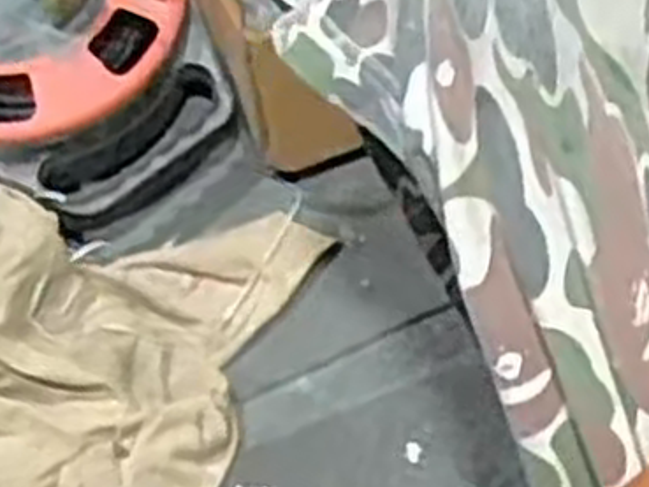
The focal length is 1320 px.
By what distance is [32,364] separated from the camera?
74.8 cm

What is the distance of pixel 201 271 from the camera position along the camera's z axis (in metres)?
0.790

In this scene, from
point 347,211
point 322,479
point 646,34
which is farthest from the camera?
point 347,211

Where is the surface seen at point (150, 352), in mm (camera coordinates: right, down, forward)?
(-100, 63, 768)

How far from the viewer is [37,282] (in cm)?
74.8

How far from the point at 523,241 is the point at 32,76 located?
444 millimetres

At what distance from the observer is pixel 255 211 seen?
0.835m

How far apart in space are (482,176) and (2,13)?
459 millimetres

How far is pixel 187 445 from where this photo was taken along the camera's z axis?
2.387 ft

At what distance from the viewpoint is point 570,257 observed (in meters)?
0.399

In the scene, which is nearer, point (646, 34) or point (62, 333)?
point (646, 34)

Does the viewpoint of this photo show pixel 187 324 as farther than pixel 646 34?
Yes

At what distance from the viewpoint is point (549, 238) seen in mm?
401

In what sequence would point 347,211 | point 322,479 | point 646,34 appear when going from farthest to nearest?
point 347,211
point 322,479
point 646,34

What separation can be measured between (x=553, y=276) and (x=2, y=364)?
16.82 inches

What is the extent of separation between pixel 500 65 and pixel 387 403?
0.381m

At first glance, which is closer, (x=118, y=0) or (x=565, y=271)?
(x=565, y=271)

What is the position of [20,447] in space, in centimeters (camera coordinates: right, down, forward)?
(-16.5, 11.1, 73.0)

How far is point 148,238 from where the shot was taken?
817 mm

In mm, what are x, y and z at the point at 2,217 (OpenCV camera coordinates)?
(-186, -15, 766)

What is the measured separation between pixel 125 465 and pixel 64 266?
0.387 ft

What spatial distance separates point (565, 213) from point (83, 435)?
40.7cm

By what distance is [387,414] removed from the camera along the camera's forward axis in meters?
0.751
